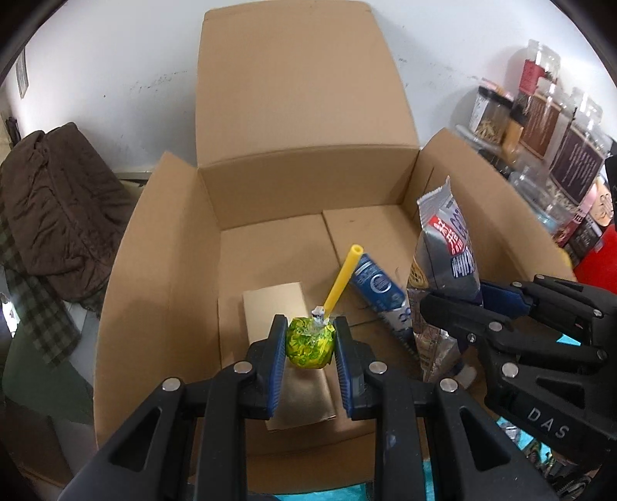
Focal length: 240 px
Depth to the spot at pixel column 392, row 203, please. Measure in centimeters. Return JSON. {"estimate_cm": 27.7}
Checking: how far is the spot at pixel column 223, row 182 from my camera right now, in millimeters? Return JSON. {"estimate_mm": 207}
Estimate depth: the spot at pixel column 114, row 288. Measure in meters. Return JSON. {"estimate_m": 0.083}
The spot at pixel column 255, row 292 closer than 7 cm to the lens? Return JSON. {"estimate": false}
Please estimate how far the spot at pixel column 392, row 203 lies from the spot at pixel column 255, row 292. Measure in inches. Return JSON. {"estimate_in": 8.1}
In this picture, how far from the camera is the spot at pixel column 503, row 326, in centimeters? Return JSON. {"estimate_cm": 7.3}
